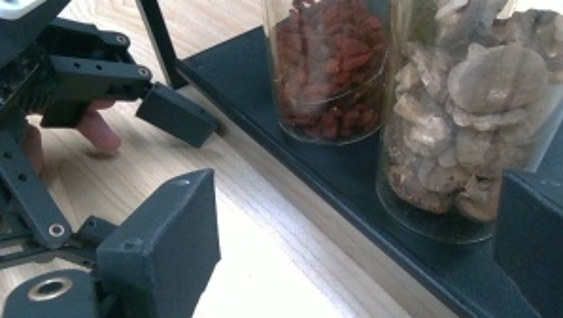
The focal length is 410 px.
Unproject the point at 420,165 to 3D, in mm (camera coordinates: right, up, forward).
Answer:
(53, -3, 152)

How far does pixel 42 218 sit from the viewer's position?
155 millimetres

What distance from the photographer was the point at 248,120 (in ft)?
0.766

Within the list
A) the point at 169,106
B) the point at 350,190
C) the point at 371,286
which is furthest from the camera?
the point at 169,106

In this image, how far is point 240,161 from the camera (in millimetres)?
239

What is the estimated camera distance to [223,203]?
219 millimetres

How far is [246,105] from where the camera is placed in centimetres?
25.1

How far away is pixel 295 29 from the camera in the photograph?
0.589ft

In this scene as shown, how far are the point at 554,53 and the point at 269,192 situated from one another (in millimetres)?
147

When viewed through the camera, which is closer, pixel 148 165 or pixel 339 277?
pixel 339 277

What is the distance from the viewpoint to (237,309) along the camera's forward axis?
6.92 inches

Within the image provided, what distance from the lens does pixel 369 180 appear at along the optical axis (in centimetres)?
19.9

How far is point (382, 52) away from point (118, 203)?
0.156 meters

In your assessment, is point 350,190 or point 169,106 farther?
point 169,106

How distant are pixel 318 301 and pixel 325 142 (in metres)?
0.083

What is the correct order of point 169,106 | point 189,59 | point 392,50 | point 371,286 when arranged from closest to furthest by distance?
1. point 392,50
2. point 371,286
3. point 169,106
4. point 189,59

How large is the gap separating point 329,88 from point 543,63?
0.098 metres

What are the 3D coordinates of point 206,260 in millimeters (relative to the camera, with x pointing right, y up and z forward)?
(-16, -22, 92)

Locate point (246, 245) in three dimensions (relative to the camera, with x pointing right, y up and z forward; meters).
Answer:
(-0.016, -0.041, 0.198)

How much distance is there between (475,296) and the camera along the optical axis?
0.149 m

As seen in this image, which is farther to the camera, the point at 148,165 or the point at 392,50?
the point at 148,165

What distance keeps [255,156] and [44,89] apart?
10.6 centimetres

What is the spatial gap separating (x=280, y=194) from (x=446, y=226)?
0.088 m
